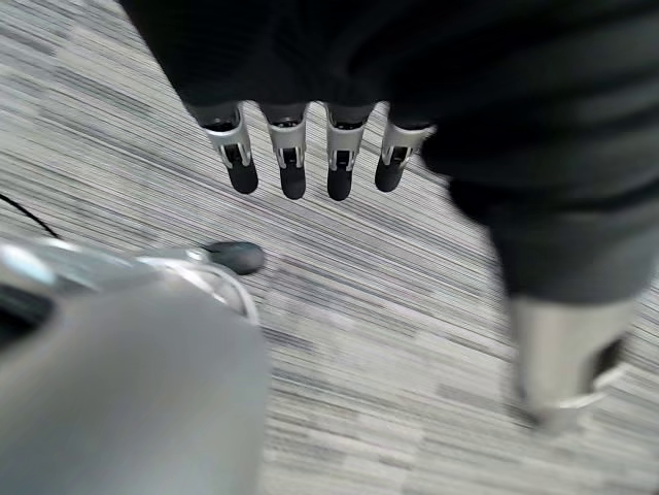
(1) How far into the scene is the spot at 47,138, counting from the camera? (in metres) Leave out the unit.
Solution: 0.496
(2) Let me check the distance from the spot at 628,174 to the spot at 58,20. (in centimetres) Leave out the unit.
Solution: 71.9
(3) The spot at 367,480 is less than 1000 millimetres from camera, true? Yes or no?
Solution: Yes
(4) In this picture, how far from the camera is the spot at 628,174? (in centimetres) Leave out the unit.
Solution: 4.9
